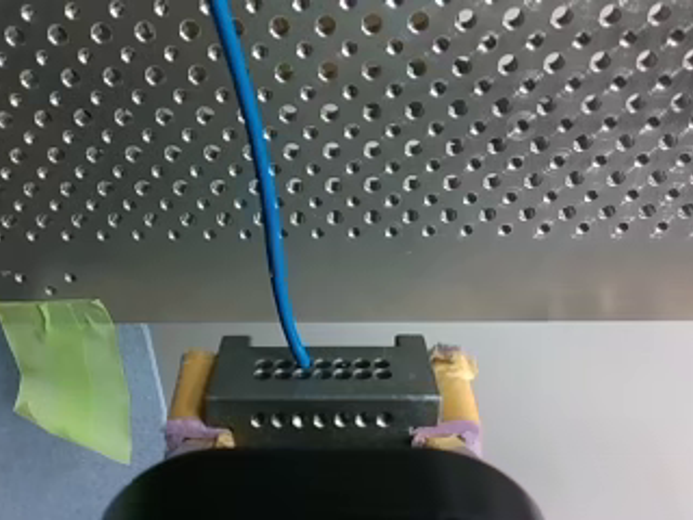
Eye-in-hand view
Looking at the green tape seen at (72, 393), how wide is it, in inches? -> 2.9 inches
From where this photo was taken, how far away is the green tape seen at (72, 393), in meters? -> 0.425 meters
